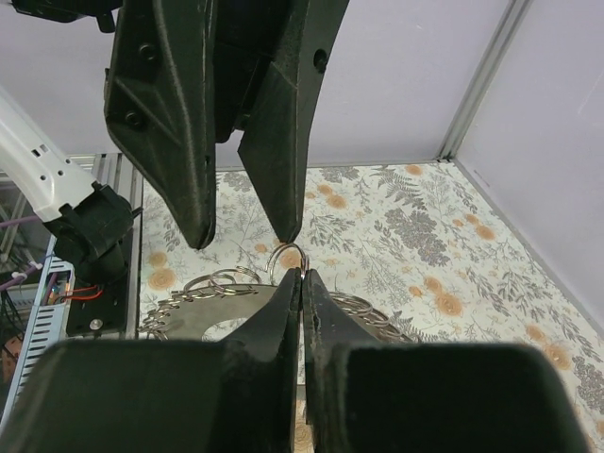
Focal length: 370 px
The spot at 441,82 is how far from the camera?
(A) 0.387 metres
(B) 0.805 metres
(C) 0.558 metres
B
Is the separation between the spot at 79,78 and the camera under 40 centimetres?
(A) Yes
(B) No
B
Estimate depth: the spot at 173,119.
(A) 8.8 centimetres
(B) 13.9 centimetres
B
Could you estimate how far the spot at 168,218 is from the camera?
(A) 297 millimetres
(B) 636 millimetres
B
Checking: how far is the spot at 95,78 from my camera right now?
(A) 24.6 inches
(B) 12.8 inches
A
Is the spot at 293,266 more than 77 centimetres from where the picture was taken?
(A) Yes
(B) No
B
